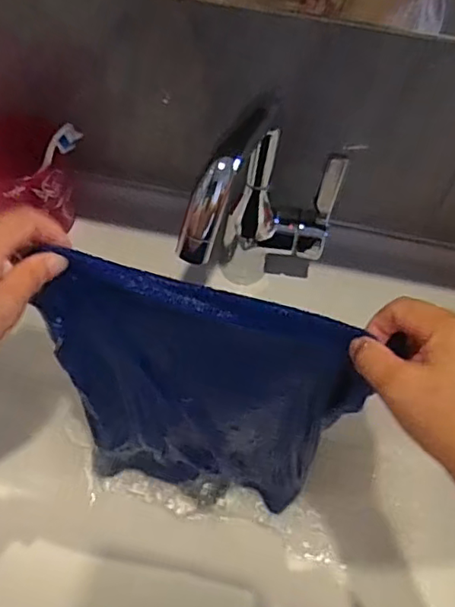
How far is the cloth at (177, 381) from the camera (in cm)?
48.3
